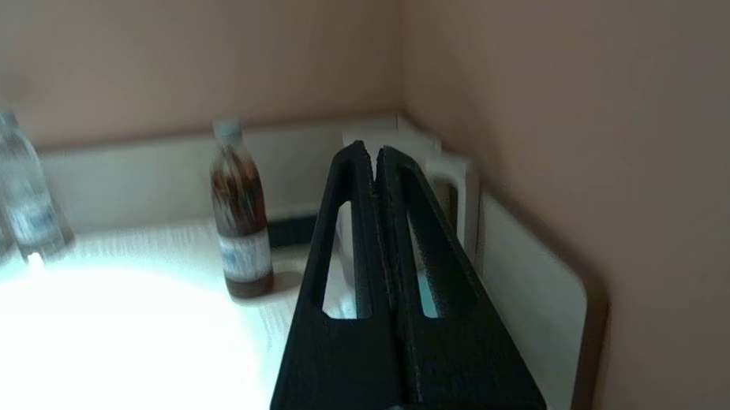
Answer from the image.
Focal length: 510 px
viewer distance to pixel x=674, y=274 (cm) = 35.2
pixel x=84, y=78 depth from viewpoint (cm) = 74.6
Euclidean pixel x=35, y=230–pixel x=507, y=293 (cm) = 68.5
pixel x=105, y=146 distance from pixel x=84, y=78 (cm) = 10.9
